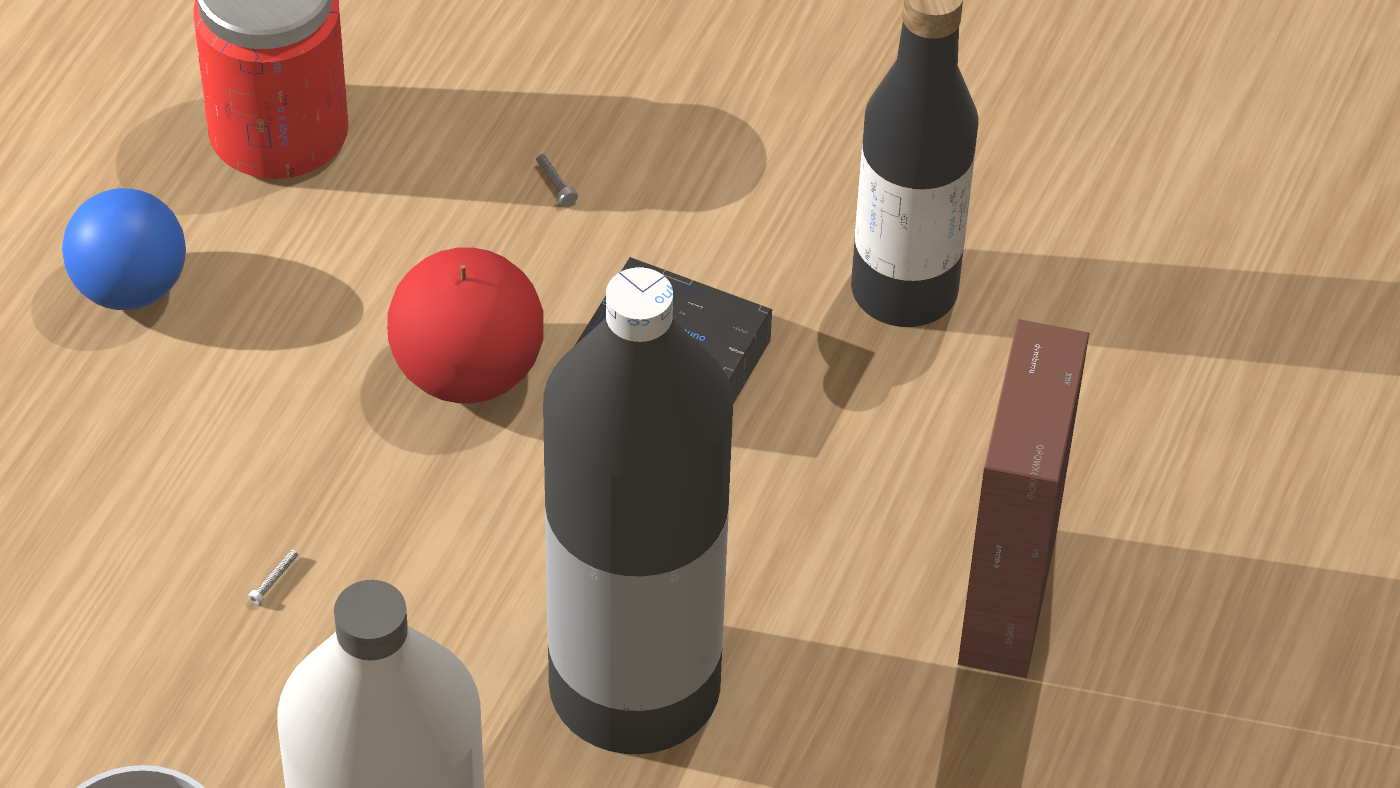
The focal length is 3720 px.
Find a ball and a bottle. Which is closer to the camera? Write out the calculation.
Ball: pixel (124, 249), depth ~ 199.5 cm
Bottle: pixel (636, 524), depth ~ 171.9 cm
Depths: 171.9 < 199.5
Closer to the camera: bottle
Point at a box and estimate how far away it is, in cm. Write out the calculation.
Position in the image: (1022, 497)
Endpoints: (981, 491), (1060, 504)
Span in the image = sqrt((1060 - 981)**2 + (504 - 491)**2) = 80 px
Physical span ~ 3.8 cm
Depth = focal length * physical span / span in the image = 3720 * 3.8 / 80 = 176.7 cm
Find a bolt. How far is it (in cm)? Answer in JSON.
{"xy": [564, 191], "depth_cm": 209.0}
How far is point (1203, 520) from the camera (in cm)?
197.1
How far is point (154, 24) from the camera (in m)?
2.178
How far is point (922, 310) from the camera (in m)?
2.039
